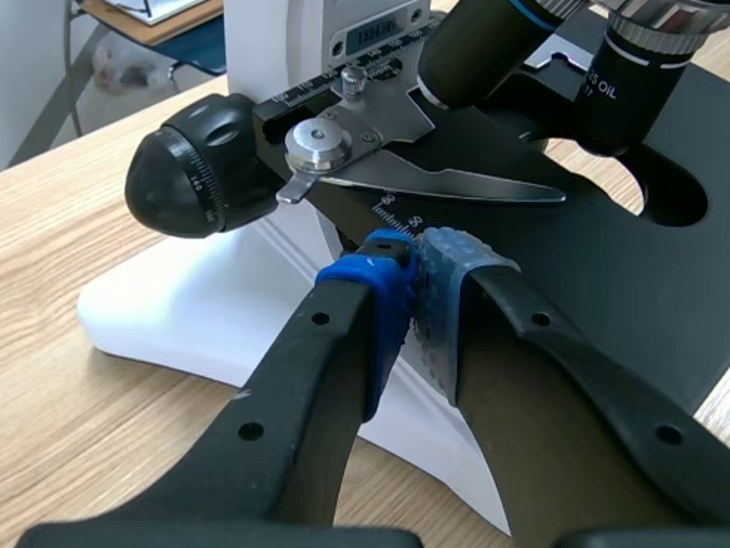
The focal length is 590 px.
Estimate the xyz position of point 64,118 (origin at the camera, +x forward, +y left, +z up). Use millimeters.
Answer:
(1354, 707, 367)

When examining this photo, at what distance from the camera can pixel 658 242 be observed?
14.9 centimetres

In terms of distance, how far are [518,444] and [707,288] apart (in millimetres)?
80

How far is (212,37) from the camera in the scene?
3.333ft

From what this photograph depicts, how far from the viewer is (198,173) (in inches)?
8.50

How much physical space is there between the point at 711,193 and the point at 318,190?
10.9cm

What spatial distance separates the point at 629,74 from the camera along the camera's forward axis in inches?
5.44

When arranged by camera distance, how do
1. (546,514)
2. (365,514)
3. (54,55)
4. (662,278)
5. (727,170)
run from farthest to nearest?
(54,55) → (365,514) → (727,170) → (662,278) → (546,514)

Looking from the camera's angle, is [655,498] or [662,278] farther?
[662,278]

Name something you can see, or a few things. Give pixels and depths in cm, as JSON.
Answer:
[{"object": "objective lenses", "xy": [508, 28], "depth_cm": 13.2}, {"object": "metal slide clip", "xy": [433, 178], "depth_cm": 15.5}]

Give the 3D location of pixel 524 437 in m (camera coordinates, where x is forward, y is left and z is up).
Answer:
(0.091, -0.025, -0.025)

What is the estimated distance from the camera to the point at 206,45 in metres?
1.00

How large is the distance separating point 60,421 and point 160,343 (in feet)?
0.23

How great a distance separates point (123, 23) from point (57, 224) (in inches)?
30.52

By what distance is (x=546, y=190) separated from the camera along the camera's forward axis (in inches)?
6.13

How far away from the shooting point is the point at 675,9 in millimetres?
115

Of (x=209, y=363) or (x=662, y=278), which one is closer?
(x=662, y=278)

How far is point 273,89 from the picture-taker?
216mm
